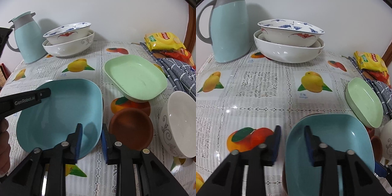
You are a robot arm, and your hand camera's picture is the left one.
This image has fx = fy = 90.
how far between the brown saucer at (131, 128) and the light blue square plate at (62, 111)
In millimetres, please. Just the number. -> 125
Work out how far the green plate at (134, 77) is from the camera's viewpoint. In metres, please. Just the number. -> 0.226
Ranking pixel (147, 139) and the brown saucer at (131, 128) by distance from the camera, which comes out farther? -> brown saucer at (131, 128)
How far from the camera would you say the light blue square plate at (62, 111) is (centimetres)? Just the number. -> 15.9
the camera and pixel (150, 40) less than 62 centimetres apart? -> yes
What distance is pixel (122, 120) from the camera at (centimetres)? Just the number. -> 14.3
